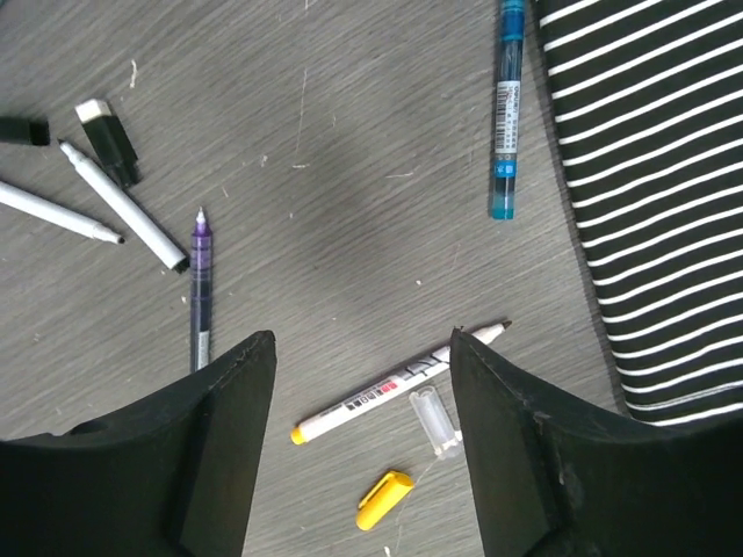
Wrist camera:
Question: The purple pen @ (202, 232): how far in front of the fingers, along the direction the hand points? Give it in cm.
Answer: Around 8.1 cm.

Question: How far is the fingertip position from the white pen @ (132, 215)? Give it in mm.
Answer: Around 145 mm.

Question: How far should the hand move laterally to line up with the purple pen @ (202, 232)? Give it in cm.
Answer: Left 7.8 cm.

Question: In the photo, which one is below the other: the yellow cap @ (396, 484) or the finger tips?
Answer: The yellow cap @ (396, 484).

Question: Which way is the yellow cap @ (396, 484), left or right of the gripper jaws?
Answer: Right.

